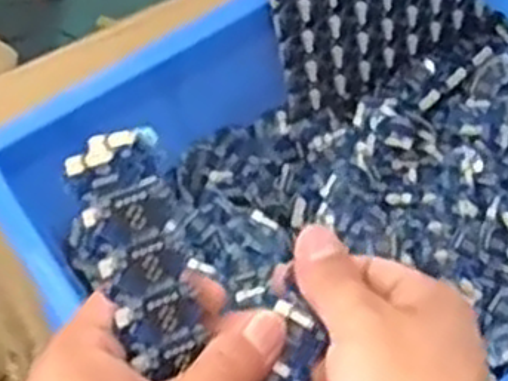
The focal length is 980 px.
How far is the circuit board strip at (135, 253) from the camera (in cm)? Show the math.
Opposite edges: (95, 134), (159, 380)
Physical size ≈ 10.2 cm
Apparent size = √((159 - 95)² + (380 - 134)²) = 254 px
Distance from the camera = focal length × physical size / apparent size = 980 × 10.2 / 254 = 39.4 cm
